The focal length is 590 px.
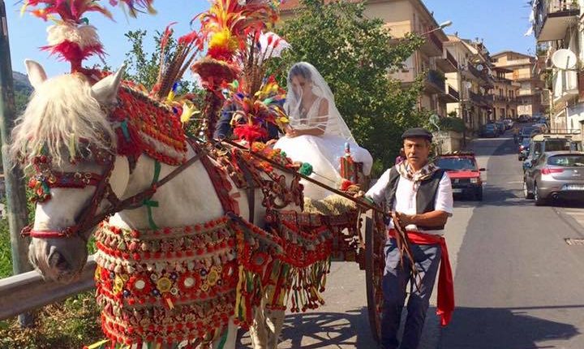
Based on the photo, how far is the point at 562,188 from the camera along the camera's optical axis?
16438 millimetres

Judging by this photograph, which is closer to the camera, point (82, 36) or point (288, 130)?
point (82, 36)

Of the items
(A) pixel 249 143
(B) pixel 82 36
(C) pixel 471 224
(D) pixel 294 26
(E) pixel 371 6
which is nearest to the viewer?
(B) pixel 82 36

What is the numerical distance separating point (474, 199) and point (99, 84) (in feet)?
61.4

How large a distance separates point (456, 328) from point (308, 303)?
186 centimetres

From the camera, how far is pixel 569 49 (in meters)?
27.8

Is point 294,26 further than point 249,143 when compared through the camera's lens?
Yes

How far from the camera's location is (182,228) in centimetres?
310

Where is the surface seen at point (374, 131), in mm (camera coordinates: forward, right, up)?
(17188, 2390, 1260)

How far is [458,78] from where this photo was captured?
6206 centimetres

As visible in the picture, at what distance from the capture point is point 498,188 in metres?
24.0

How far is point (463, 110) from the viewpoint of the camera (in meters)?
58.8

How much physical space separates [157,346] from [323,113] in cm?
289

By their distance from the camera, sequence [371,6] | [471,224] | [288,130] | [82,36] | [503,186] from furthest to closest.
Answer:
[371,6] > [503,186] > [471,224] > [288,130] > [82,36]

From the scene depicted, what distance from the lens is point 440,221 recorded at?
466 cm

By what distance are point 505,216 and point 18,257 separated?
13.0 meters

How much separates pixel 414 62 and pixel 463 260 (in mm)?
33565

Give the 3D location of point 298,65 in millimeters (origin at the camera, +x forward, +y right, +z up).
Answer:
(5402, 63, 995)

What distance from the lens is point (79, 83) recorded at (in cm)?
262

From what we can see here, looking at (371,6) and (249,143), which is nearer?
(249,143)

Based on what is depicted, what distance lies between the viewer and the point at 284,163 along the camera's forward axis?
4512 millimetres

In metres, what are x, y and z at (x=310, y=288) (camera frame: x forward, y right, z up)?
(4.80, 0.15, -0.92)

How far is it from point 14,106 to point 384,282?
343cm
